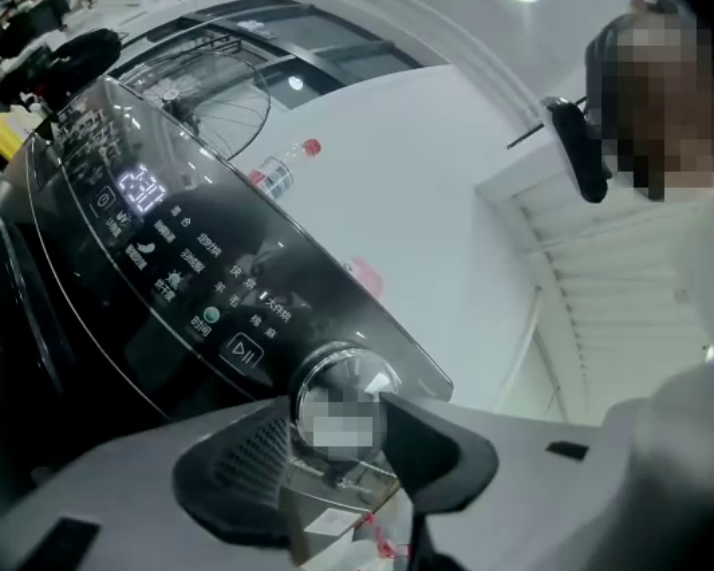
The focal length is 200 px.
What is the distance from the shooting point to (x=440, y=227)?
3.882 ft

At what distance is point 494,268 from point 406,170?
3.023 ft

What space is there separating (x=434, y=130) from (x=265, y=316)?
184.2 cm

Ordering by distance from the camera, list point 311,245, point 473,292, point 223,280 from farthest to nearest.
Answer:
point 473,292, point 311,245, point 223,280

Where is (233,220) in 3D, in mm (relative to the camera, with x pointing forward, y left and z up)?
(98, 68, 37)

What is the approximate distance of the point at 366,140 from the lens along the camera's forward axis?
1.074m

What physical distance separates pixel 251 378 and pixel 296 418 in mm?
34

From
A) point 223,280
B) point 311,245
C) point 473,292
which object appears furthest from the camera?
point 473,292

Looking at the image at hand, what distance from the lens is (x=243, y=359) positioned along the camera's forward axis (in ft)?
0.302

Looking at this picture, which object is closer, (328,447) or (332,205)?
(328,447)

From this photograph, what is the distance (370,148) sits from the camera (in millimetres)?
1076

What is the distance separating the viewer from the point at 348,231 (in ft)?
3.161

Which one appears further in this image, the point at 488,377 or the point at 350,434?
the point at 488,377

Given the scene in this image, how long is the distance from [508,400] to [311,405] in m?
2.359

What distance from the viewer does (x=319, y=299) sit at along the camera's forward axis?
113mm

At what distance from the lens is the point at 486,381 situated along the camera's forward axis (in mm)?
1238

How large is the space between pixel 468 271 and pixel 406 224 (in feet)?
1.703

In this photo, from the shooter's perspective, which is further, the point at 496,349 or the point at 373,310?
the point at 496,349

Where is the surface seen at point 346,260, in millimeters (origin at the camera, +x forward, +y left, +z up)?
(450, 23, 56)

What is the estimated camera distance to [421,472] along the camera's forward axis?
0.072 metres

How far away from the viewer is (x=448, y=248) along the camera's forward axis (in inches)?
46.74

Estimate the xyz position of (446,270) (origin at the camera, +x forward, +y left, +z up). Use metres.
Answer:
(1.163, -0.530, 0.092)

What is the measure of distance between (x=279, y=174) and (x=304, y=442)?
0.336 metres
